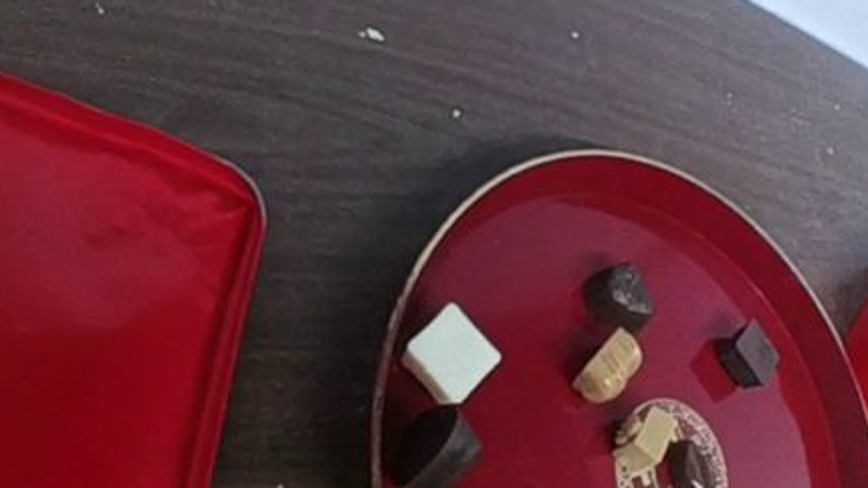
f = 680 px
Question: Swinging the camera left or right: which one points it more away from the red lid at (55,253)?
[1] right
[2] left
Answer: [1]

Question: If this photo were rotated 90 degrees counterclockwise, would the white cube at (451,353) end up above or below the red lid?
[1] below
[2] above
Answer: [2]

